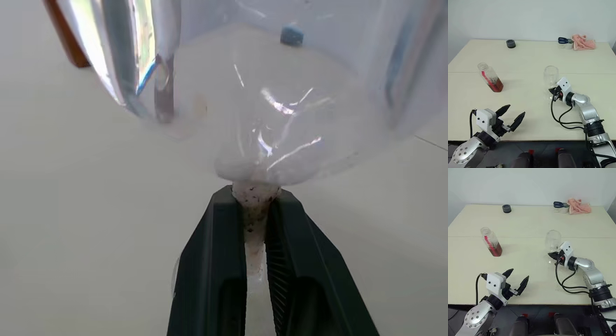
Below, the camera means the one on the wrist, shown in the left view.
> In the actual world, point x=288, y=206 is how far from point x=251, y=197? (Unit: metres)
0.010
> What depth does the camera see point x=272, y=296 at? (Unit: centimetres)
7.7
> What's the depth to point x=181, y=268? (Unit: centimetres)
6.4
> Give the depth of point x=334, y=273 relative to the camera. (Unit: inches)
2.5
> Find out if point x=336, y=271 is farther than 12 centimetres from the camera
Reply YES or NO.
NO
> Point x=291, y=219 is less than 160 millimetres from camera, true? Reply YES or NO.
YES
